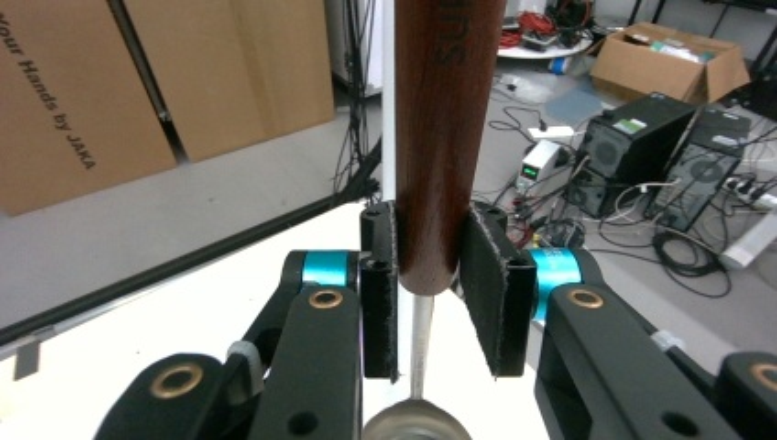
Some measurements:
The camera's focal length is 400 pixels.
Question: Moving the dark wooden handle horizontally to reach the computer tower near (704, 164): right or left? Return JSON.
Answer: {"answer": "right"}

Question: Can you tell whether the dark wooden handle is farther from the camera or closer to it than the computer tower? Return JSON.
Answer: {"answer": "closer"}

